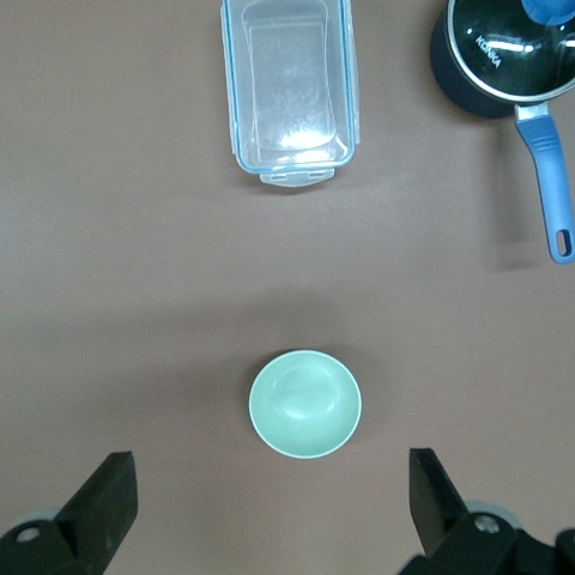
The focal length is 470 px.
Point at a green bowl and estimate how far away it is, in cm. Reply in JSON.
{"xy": [304, 394], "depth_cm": 60.0}
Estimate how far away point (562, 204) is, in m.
0.48
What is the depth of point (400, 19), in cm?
55.9
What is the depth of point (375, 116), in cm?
57.1
